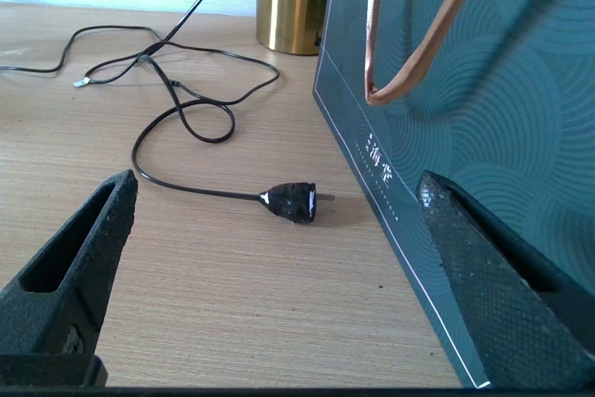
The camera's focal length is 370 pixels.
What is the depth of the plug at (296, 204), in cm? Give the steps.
Physical size ≈ 3.1 cm
Edges: (296, 183), (296, 222)
Size in the image = 222 - 183 = 39 px
Distance = focal length · physical size / size in the image = 370 · 3.1 / 39 = 29.4 cm
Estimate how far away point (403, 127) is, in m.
0.240
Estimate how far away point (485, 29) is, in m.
0.167
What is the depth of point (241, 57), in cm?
46.6
